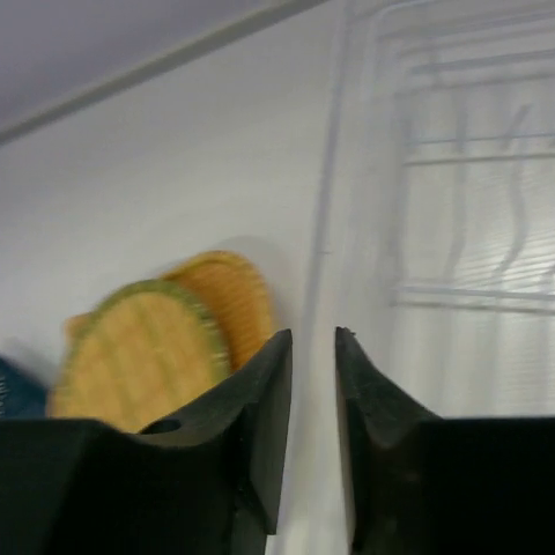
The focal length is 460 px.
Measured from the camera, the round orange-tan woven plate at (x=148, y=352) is fourteen inches away.
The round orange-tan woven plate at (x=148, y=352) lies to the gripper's left.
